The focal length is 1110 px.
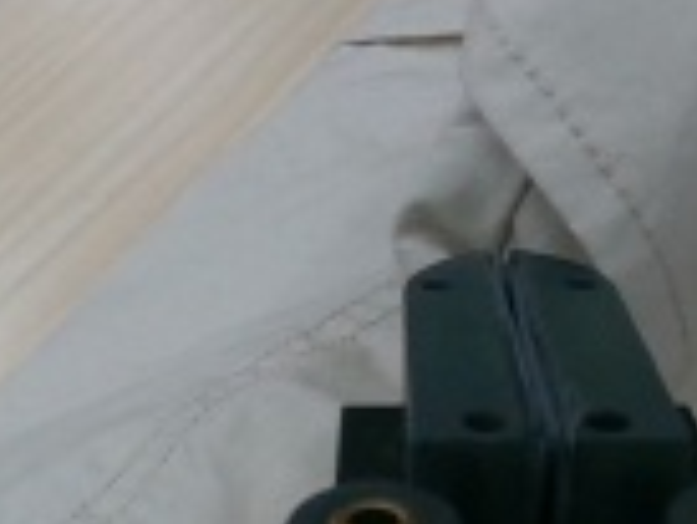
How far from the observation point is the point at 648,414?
0.080 metres

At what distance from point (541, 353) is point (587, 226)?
0.129 ft

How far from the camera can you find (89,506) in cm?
20.6

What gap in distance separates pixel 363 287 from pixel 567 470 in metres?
0.146

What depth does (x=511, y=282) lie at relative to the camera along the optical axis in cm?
11.5

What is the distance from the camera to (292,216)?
9.79 inches

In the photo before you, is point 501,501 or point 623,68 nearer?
point 501,501

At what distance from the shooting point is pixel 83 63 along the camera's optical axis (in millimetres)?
330

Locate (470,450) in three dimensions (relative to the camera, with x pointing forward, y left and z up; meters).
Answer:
(0.078, -0.009, -0.013)

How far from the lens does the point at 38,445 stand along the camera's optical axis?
22.4 cm

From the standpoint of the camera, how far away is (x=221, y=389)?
0.216 meters

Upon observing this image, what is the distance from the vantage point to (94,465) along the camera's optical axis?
0.213 metres

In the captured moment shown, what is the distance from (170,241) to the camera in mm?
259

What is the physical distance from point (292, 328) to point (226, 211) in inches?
1.98

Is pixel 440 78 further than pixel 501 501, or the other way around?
pixel 440 78

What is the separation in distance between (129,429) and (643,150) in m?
0.125

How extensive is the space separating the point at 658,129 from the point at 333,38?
0.599 feet

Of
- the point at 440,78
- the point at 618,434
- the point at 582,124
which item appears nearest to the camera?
the point at 618,434

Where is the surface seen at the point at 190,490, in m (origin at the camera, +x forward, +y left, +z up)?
(0.200, 0.028, -0.041)

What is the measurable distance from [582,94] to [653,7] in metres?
0.014

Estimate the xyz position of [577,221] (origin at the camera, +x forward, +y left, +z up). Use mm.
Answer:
(129, -27, 5)

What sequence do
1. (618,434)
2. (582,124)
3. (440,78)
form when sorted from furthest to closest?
1. (440,78)
2. (582,124)
3. (618,434)

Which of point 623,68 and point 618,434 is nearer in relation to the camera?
point 618,434
